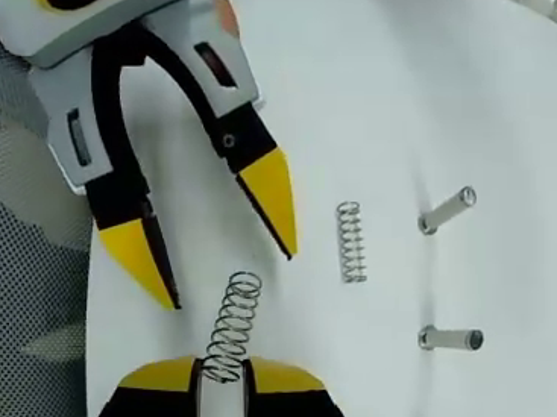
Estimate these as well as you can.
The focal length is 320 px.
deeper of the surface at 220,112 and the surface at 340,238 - The surface at 340,238.
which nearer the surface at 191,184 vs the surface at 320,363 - The surface at 320,363.
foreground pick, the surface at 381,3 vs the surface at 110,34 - The surface at 110,34.
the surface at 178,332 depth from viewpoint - 18.7 cm.
